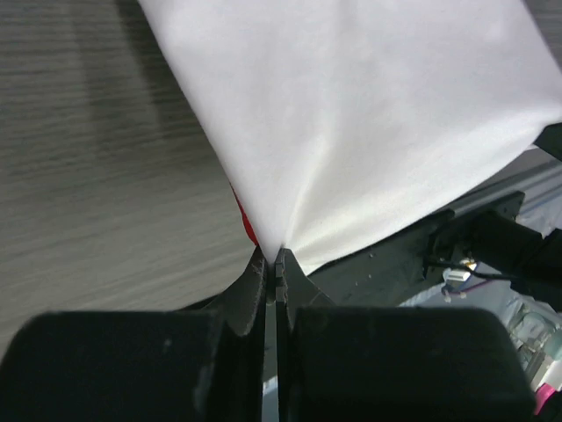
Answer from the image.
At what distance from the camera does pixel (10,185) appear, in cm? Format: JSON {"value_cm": 15}
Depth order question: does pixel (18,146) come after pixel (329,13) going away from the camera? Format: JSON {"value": false}
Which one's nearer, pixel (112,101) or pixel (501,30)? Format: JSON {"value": "pixel (112,101)"}
